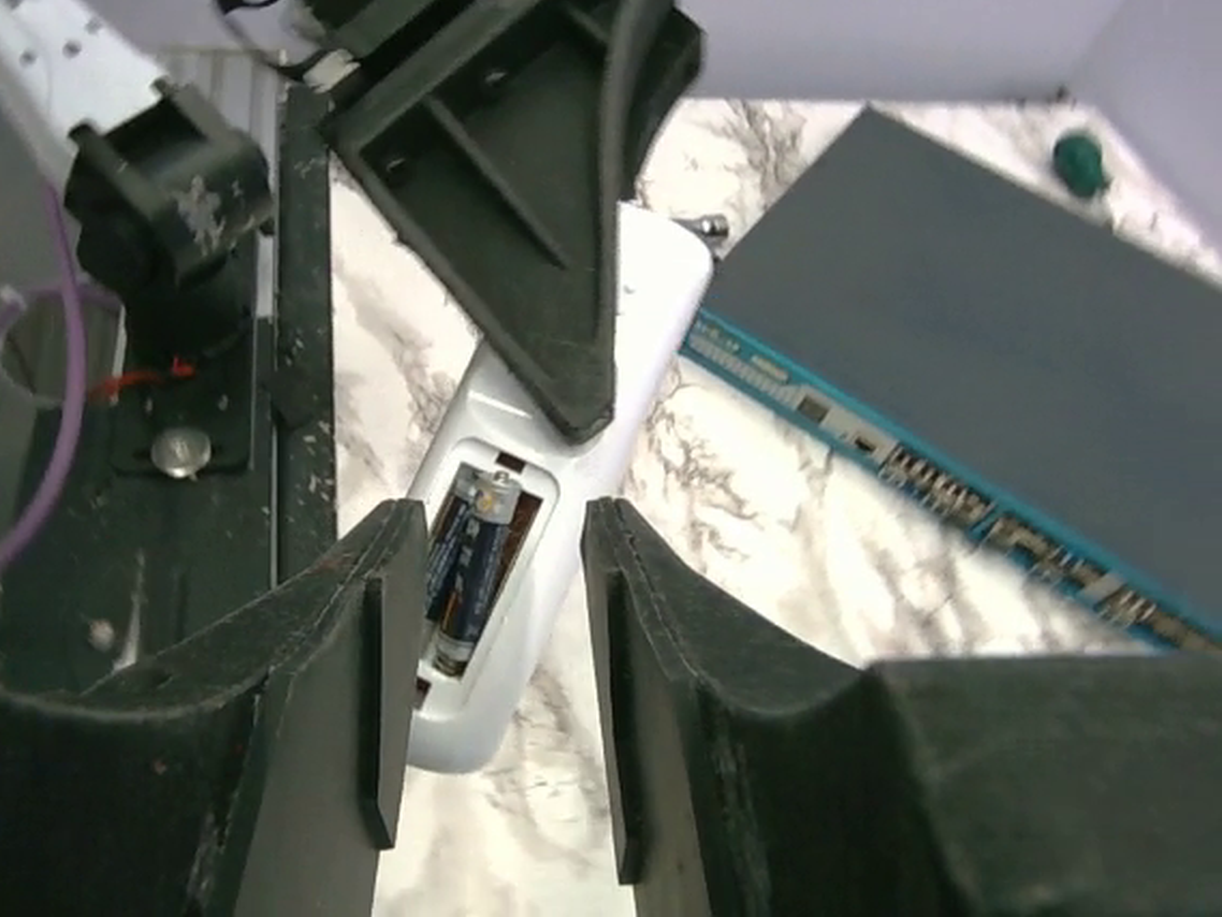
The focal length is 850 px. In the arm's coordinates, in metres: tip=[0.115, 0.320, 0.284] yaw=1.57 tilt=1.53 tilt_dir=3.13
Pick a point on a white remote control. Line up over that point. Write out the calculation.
White remote control: pixel (503, 488)
Where the gripper would land: (479, 623)
Error right in the image ≈ 0.003 m
Error up in the image ≈ 0.025 m
Image right, in the arm's axes = (cos(yaw), sin(yaw)) = (cos(1.57), sin(1.57)) = (0.001, 1.000)
Image up, in the arm's axes = (-sin(yaw), cos(yaw)) = (-1.000, 0.001)
Move = error right × image right + error up × image up = 0.003 × (0.001, 1.000) + 0.025 × (-1.000, 0.001) = (-0.025, 0.003) m
Goal = tip + move = (0.115, 0.320) + (-0.025, 0.003) = (0.090, 0.323) m
Length of the move = √((-0.025)² + 0.003²) = 0.025 m
Lined up before the move (within 0.02 m)? 0.025 ≥ 0.02, so no
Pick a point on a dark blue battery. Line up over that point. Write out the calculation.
Dark blue battery: pixel (484, 535)
Where the gripper would land: (479, 623)
Error right in the image ≈ 0.000 m
Error up in the image ≈ 0.016 m
Image right, in the arm's axes = (cos(yaw), sin(yaw)) = (cos(1.57), sin(1.57)) = (0.001, 1.000)
Image up, in the arm's axes = (-sin(yaw), cos(yaw)) = (-1.000, 0.001)
Move = error right × image right + error up × image up = 0.000 × (0.001, 1.000) + 0.016 × (-1.000, 0.001) = (-0.016, 0.000) m
Goal = tip + move = (0.115, 0.320) + (-0.016, 0.000) = (0.099, 0.320) m
Length of the move = √((-0.016)² + 0.000²) = 0.016 m
Lined up before the move (within 0.02 m)? 0.016 < 0.02, so yes
